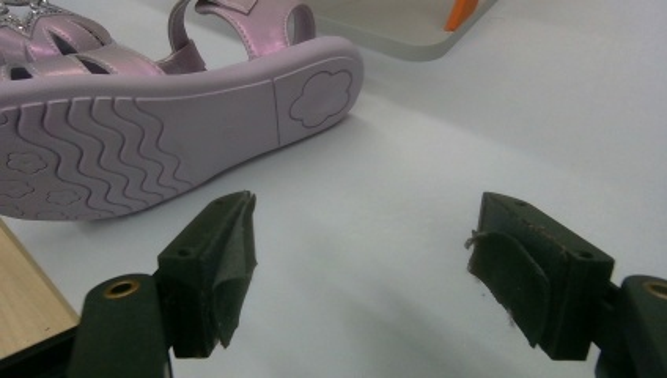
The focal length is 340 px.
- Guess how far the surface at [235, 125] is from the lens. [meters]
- 0.161 m
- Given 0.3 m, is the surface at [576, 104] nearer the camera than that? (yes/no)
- yes
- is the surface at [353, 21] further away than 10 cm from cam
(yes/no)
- yes
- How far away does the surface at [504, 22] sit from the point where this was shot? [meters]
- 0.274 m
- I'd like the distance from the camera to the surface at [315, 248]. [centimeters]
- 15.6 cm
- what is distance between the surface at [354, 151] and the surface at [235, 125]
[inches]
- 2.6 in
